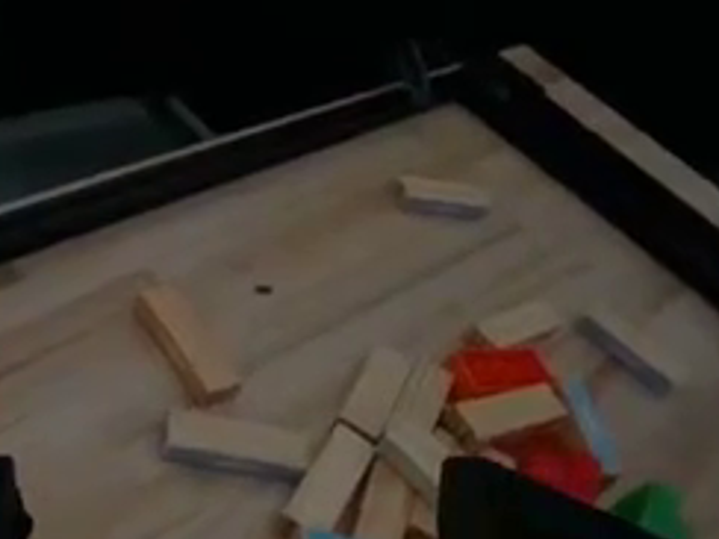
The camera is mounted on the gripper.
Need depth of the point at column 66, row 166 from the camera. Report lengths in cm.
around 195.3 centimetres
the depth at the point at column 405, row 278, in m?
around 0.669 metres
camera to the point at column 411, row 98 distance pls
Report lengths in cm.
around 82.8 centimetres
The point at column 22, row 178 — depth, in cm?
around 186.1 centimetres
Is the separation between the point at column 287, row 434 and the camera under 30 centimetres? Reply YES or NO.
NO
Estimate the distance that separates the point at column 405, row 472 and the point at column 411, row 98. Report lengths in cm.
around 40.1 centimetres
